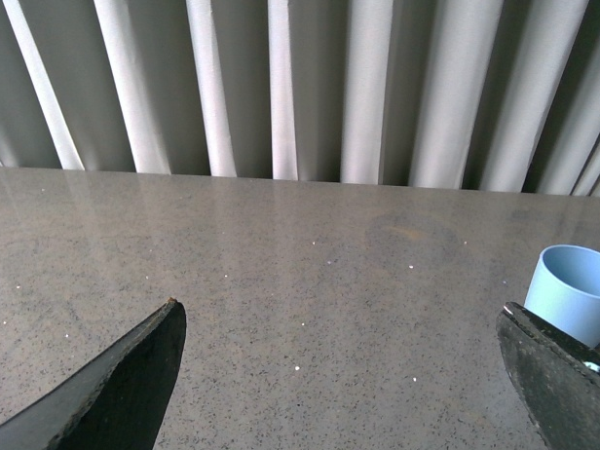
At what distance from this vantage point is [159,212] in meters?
0.645

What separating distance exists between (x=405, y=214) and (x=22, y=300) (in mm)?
547

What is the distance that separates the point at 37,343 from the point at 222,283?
0.667 ft

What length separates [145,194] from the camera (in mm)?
707

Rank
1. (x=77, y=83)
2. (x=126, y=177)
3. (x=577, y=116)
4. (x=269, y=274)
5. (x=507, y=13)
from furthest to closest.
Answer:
(x=126, y=177) > (x=77, y=83) > (x=577, y=116) > (x=507, y=13) > (x=269, y=274)

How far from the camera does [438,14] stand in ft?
1.915

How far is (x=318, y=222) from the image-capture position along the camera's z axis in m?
0.618

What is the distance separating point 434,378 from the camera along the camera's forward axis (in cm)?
36.8

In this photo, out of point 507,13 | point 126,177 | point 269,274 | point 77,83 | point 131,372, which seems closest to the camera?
point 131,372

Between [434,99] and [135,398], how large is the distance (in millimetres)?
669

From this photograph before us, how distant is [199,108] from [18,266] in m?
0.399

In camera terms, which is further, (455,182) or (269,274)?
(455,182)

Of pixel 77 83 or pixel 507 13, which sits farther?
pixel 77 83

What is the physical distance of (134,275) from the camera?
50.0cm

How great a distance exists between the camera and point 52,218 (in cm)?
62.9

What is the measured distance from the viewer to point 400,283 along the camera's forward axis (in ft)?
1.604

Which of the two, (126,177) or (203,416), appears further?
(126,177)

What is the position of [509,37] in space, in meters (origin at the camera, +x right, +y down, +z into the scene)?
(0.324, -0.289, 0.597)

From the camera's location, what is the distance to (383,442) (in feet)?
1.029

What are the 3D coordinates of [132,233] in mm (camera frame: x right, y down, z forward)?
(-254, 13, 590)

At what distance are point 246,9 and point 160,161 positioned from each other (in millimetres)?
321

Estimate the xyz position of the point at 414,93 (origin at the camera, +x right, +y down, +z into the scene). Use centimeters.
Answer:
(19.6, -22.5, 66.5)

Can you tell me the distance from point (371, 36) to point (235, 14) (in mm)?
213
